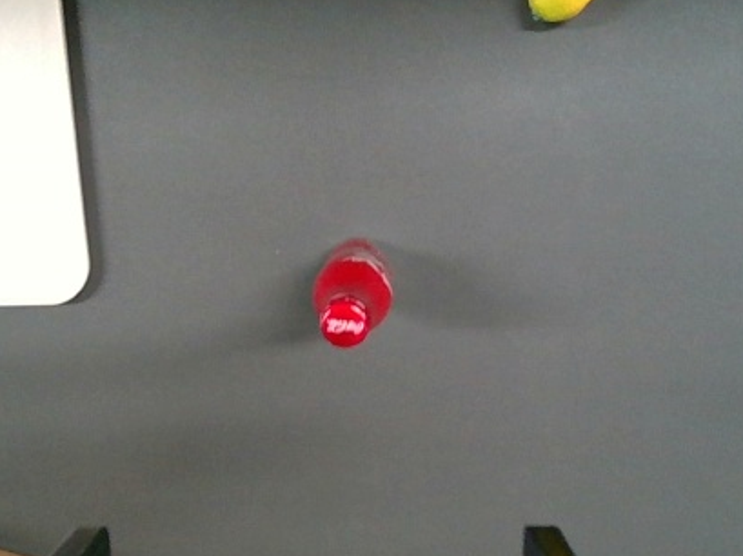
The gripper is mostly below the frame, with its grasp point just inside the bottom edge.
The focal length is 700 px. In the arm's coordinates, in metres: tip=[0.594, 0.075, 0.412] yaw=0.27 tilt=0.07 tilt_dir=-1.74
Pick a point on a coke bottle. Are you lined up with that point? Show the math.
Coke bottle: at (353, 293)
Going straight down, the gripper lands at: (349, 318)
Error right in the image ≈ 0.001 m
Error up in the image ≈ 0.009 m
Image right, in the arm's axes = (cos(yaw), sin(yaw)) = (cos(0.27), sin(0.27)) = (0.964, 0.267)
Image up, in the arm's axes = (-sin(yaw), cos(yaw)) = (-0.267, 0.964)
Move = error right × image right + error up × image up = 0.001 × (0.964, 0.267) + 0.009 × (-0.267, 0.964) = (-0.001, 0.009) m
Target = tip + move = (0.594, 0.075) + (-0.001, 0.009) = (0.593, 0.084) m
Distance to move = √((-0.001)² + 0.009²) = 0.009 m
Lined up (within 0.02 m)? 0.009 < 0.02, so yes
